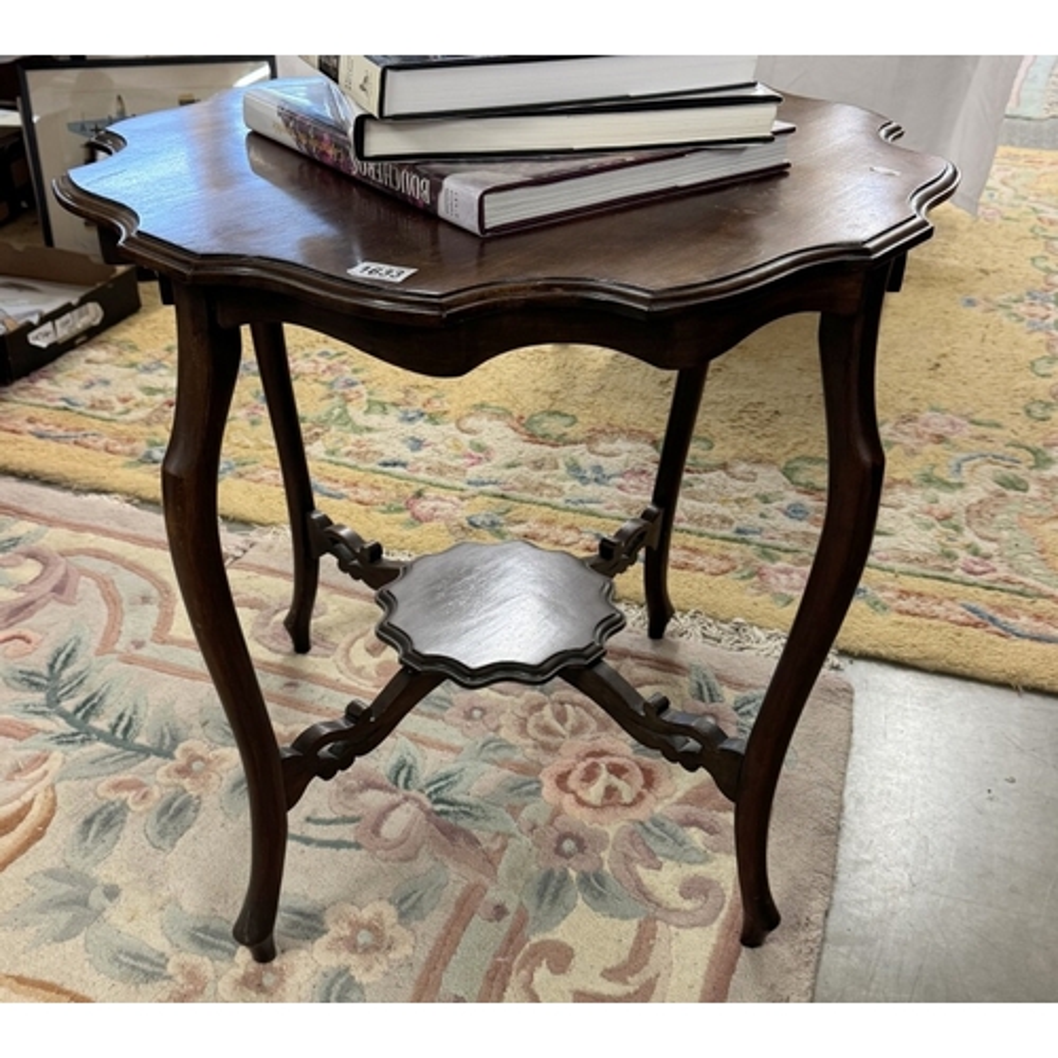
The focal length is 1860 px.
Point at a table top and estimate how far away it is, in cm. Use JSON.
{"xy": [582, 261], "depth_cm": 125.0}
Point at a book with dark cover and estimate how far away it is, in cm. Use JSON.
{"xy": [498, 180], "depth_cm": 128.4}
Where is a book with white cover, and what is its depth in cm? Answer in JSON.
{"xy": [521, 77], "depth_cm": 130.8}
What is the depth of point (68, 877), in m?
1.592
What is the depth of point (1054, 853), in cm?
165.1
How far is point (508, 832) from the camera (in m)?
1.654
